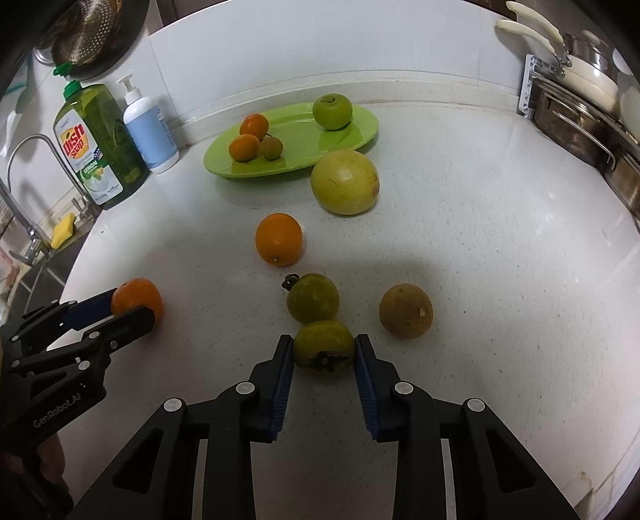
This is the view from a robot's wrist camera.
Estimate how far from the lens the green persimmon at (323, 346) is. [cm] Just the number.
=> 10.7
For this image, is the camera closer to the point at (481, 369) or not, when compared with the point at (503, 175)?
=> Yes.
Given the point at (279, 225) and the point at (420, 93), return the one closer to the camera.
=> point at (279, 225)
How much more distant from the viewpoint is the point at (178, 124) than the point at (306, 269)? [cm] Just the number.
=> 16.4
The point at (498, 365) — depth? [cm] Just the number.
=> 10.8
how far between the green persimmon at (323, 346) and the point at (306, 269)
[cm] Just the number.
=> 6.8
